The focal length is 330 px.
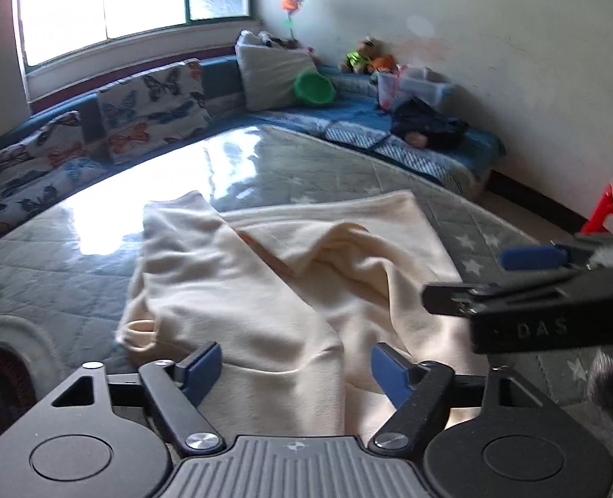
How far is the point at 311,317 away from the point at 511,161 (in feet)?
6.535

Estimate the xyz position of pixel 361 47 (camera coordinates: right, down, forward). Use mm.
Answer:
(386, -1399, 1900)

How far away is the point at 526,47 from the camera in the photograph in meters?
1.198

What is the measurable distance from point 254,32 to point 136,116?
1763 millimetres

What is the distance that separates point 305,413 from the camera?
152mm

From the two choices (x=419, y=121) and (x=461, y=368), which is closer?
(x=461, y=368)

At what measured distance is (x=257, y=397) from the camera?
0.540ft

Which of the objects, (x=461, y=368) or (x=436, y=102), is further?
(x=436, y=102)

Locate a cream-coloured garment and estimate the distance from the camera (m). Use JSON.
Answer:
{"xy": [278, 286], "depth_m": 0.235}

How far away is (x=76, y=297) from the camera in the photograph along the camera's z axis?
0.800ft

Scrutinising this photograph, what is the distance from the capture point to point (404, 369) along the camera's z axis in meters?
0.093

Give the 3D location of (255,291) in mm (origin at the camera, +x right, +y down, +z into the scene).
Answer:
(-38, 31, 237)

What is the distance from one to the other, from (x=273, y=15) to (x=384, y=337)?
120.06 inches

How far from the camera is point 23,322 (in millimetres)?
215

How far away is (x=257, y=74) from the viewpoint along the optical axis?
1.809 metres

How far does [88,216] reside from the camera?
35.7cm

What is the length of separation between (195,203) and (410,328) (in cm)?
27.0

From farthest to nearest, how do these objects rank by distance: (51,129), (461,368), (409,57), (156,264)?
(409,57) > (51,129) > (156,264) > (461,368)
